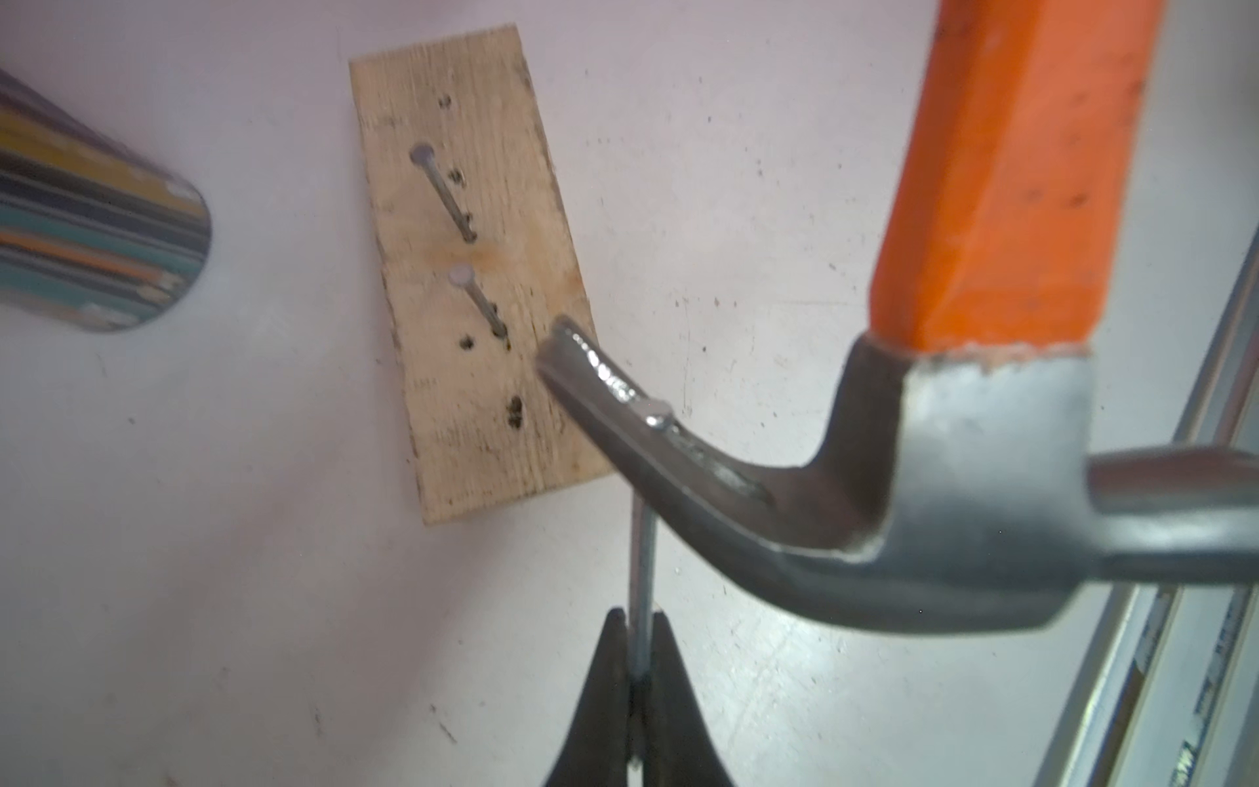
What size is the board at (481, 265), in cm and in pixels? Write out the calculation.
Real span ≈ 19.9 cm
Opposite edges: (444, 39), (520, 498)
Apparent span = √((520 - 444)² + (498 - 39)²) = 465 px
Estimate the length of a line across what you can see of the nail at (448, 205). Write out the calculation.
Real span ≈ 4.2 cm
Opposite edges: (417, 145), (468, 243)
Apparent span = √((468 - 417)² + (243 - 145)²) = 110 px
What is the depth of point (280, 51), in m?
0.248
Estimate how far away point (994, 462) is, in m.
0.054
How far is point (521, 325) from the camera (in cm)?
17.8
